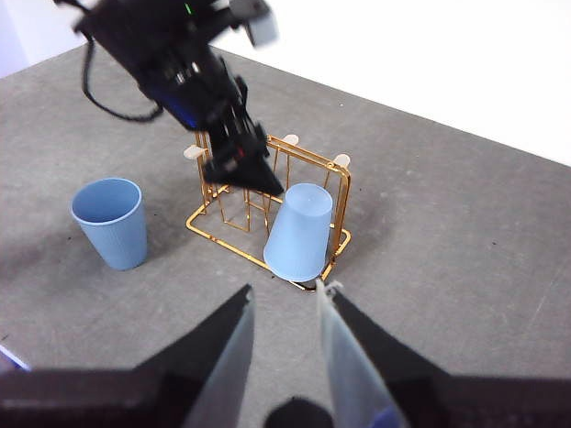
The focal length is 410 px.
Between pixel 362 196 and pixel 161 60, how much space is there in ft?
1.433

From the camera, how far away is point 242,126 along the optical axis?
379 millimetres

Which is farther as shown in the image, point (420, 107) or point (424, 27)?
point (420, 107)

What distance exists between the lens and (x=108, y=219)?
22.20 inches

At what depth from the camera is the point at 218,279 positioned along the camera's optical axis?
1.848ft

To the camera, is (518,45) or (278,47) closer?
(518,45)

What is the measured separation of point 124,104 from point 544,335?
81.4 cm

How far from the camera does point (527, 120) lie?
76.2 centimetres

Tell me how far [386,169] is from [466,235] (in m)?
0.182

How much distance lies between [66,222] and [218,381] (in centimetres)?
61.7

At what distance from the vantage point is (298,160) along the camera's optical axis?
0.743m

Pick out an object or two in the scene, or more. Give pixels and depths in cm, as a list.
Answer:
- rack (314, 160): 47.7 cm

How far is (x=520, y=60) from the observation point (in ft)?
2.316

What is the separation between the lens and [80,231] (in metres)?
0.607

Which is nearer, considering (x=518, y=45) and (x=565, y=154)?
(x=518, y=45)

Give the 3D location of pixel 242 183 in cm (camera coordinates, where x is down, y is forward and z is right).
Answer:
(-3.0, 41.6, -4.3)

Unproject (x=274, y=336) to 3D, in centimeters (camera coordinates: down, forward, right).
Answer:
(15.2, 51.1, -1.3)

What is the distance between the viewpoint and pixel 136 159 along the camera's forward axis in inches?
28.45
